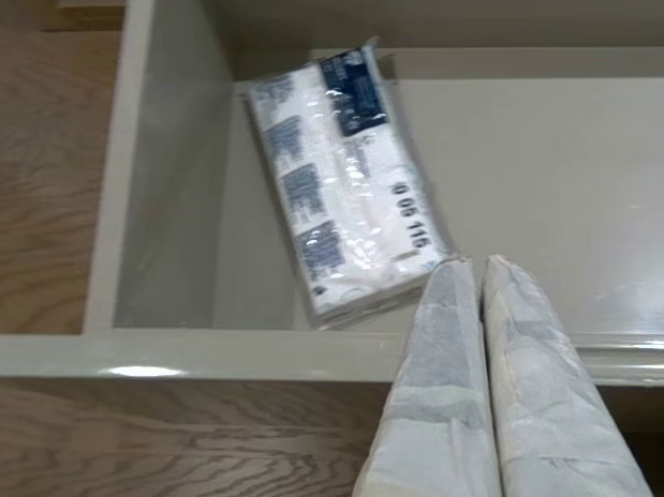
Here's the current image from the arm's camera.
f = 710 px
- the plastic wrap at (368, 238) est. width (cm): 9.8
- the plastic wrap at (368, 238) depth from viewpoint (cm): 48.7
